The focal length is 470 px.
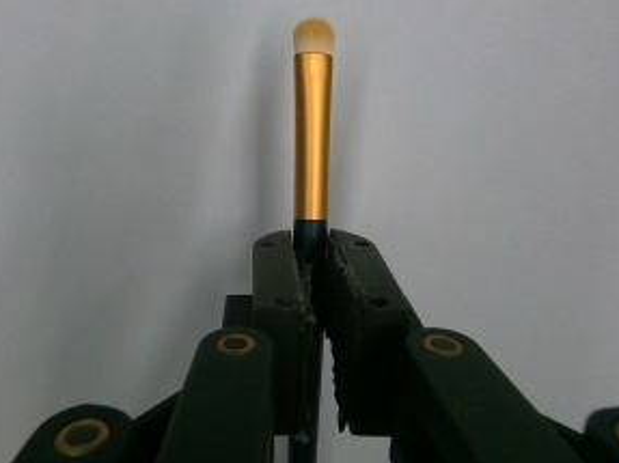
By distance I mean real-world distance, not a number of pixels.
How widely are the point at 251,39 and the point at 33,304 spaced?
96mm

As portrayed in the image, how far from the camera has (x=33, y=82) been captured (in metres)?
0.126

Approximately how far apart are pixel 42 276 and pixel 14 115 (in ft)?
0.152

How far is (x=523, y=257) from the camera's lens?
137 mm

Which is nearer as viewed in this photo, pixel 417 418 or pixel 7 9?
pixel 417 418

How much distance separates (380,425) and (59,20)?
133 mm

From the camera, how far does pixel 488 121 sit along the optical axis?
0.452 feet

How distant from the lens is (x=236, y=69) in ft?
0.431

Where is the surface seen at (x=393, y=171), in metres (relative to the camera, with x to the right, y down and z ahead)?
(0.023, -0.017, 0.135)

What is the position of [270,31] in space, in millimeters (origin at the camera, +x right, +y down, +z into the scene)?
(-11, -57, 133)

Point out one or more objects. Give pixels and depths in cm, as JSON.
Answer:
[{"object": "makeup brush", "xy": [311, 134], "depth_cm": 8.8}, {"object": "white table", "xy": [26, 145], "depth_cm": 12.5}]

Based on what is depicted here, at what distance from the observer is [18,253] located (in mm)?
123

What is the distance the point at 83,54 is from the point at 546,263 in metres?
0.143

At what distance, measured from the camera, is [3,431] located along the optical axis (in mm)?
121

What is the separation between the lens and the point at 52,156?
0.126 m

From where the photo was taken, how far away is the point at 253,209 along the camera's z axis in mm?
130

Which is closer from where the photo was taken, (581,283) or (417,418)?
(417,418)
